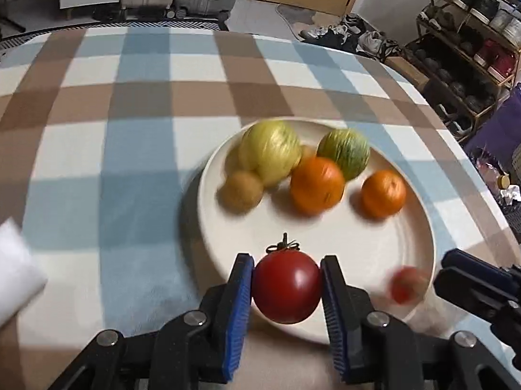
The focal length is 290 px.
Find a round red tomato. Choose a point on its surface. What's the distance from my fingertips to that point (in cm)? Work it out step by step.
Where the fingertips would meet: at (285, 263), depth ≈ 13.1 cm
Round red tomato: at (287, 287), depth ≈ 10.5 cm
Ahead = object depth − fingertip depth = 10.5 − 13.1 = -2.6 cm
Right of the fingertips ≈ 0.1 cm
Down from the fingertips ≈ 0.3 cm
Straight-line distance = √(ahead² + right² + down²) = √((-2.6)² + 0.1² + 0.3²) = 2.6 cm
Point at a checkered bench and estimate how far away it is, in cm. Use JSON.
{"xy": [104, 155], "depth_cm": 20.8}
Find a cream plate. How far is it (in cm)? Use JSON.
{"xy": [247, 231], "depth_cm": 20.7}
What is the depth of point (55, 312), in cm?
12.7
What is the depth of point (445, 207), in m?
0.308
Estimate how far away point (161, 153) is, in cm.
22.8
